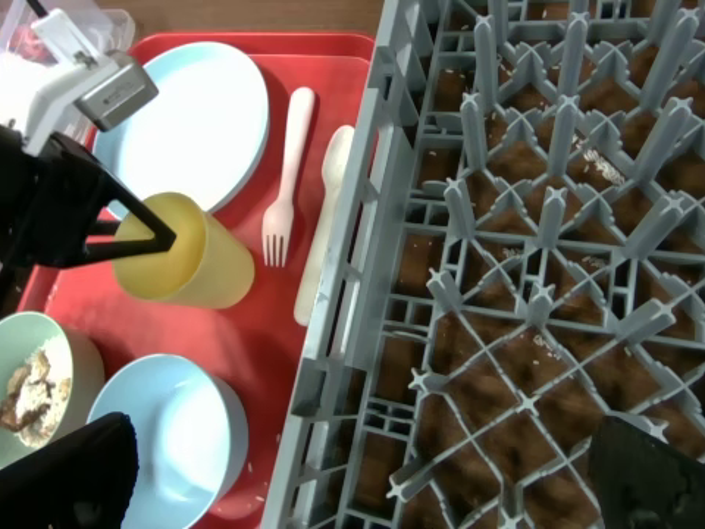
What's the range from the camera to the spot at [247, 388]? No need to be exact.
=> 14 in
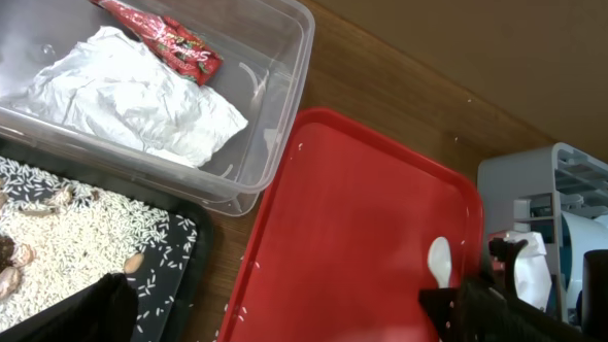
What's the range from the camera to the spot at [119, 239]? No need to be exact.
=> 11 in
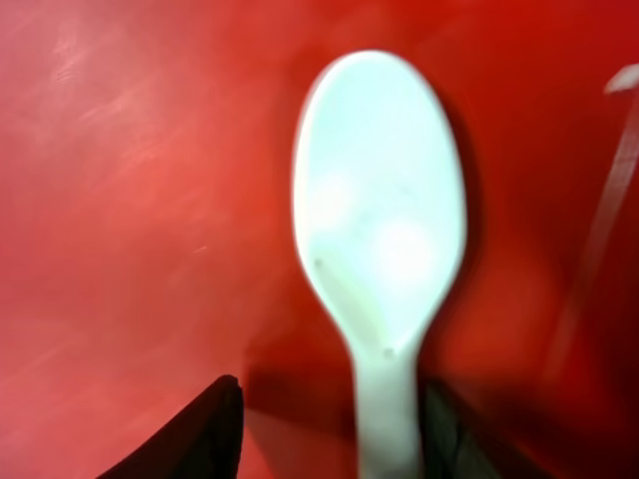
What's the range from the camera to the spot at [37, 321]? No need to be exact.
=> 4 in
